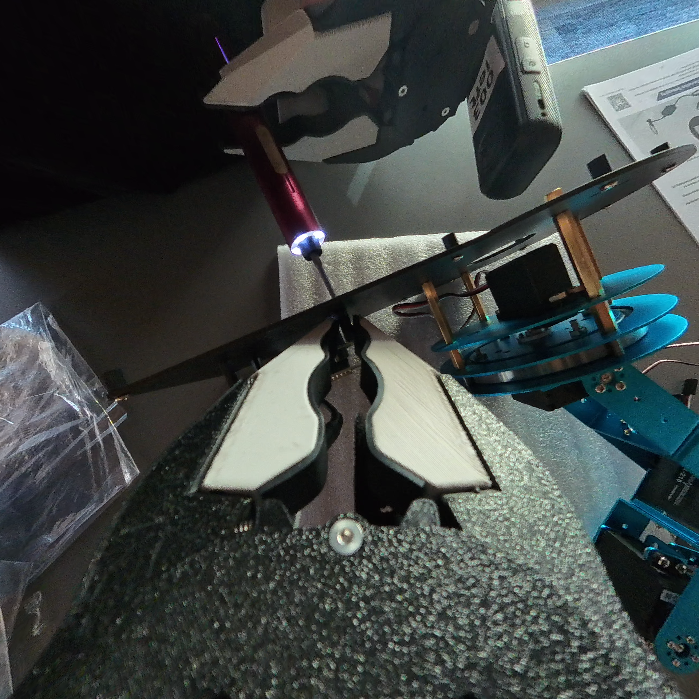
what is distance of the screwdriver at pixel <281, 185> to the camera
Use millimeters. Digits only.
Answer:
153
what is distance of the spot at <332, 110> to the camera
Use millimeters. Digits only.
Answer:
187
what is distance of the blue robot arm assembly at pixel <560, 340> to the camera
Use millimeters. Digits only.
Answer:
145
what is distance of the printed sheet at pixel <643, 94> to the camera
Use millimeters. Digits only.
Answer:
321
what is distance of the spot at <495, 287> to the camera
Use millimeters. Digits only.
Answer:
176
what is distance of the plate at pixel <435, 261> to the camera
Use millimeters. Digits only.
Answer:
118
